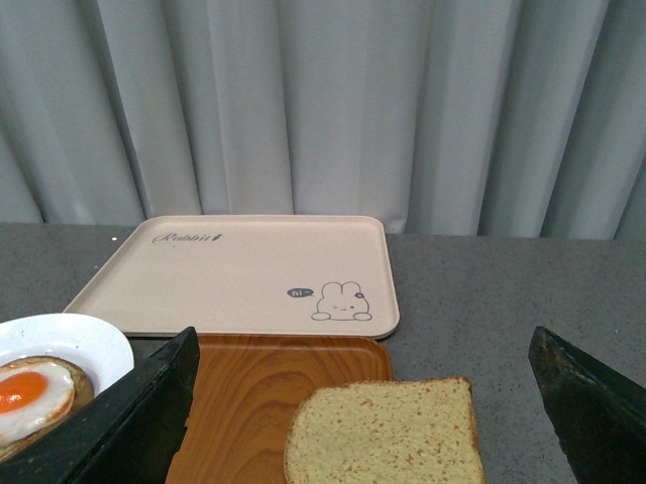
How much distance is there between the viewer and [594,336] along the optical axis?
43.0 cm

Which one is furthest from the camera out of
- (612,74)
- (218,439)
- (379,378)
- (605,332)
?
(612,74)

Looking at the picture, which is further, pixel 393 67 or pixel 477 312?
pixel 393 67

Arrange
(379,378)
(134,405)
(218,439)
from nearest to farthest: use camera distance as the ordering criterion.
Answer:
1. (134,405)
2. (218,439)
3. (379,378)

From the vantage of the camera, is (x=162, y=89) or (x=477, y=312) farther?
(x=162, y=89)

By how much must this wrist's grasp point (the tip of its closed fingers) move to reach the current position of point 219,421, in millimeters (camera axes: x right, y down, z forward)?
(-97, 128, 243)

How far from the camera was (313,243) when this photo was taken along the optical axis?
0.591 metres

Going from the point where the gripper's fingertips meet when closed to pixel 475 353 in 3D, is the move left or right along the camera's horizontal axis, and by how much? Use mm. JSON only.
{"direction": "right", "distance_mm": 148}

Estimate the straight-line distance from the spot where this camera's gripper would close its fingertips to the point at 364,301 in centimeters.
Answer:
38.3

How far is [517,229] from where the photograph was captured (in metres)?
0.621

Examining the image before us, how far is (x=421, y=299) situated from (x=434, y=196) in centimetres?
19.7

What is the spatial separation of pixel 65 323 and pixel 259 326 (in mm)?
198

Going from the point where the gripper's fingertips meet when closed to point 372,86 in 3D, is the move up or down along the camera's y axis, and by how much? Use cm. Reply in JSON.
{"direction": "up", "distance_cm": 23.3}

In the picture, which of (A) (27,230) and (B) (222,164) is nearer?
(B) (222,164)

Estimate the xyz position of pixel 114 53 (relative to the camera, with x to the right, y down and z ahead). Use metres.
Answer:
(-0.262, -0.242, 0.499)

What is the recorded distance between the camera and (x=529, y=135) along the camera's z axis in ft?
1.820

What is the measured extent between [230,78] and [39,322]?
356mm

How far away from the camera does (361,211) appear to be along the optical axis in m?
0.626

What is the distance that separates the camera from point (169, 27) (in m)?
0.515

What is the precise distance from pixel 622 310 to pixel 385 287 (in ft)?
0.903

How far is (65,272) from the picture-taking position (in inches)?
21.39

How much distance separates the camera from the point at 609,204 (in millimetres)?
578

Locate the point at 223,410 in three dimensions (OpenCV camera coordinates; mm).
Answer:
(-88, 145, 353)

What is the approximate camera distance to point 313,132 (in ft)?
1.862

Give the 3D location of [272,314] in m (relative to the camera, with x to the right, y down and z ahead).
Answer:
(-0.060, 0.078, 0.465)

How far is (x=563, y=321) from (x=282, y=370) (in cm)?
31.9

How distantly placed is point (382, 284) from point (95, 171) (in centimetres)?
45.8
